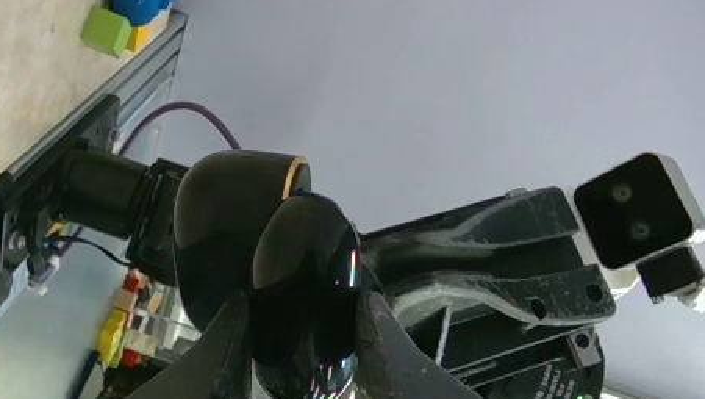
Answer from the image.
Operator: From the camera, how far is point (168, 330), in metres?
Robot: 1.167 metres
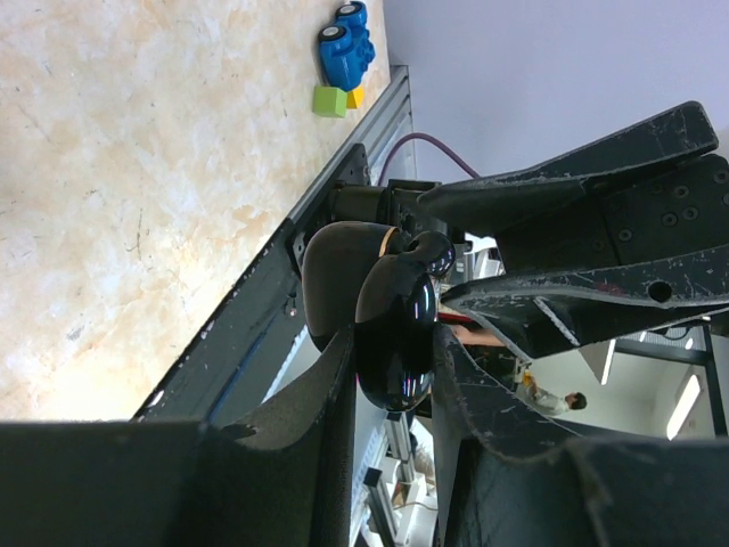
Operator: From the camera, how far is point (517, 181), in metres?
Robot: 0.179 metres
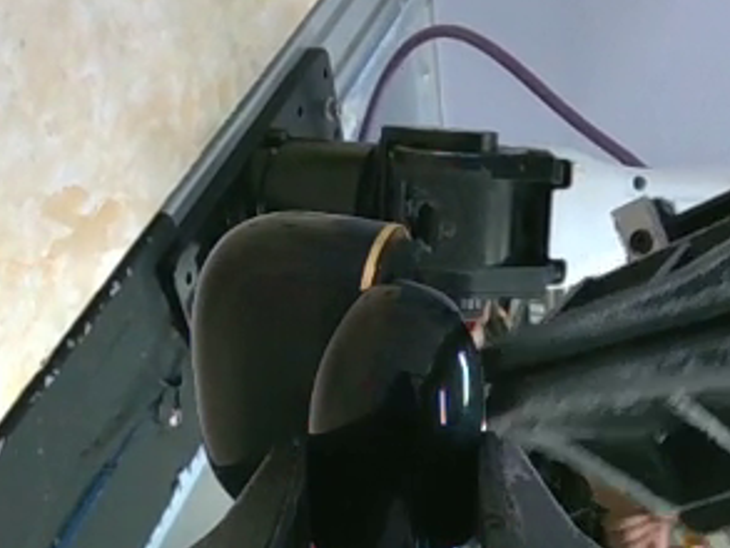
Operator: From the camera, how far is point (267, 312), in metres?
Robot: 0.153 metres
